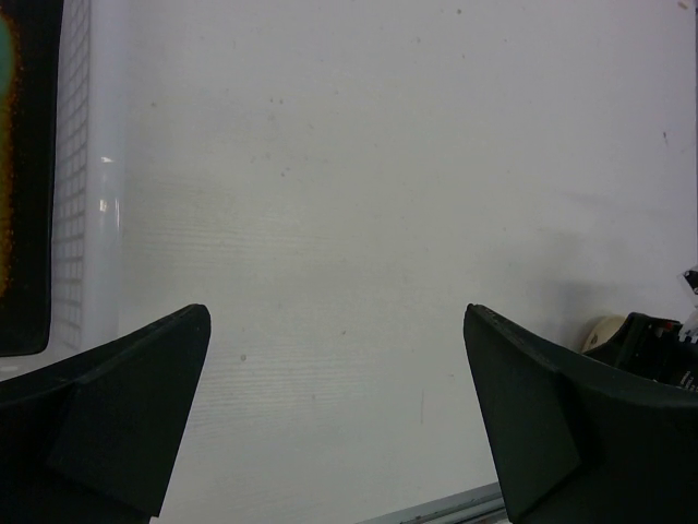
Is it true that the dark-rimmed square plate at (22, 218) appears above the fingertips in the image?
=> Yes.
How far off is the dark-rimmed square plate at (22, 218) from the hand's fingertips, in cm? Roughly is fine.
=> About 18 centimetres straight-line.
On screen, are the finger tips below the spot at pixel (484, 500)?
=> No.
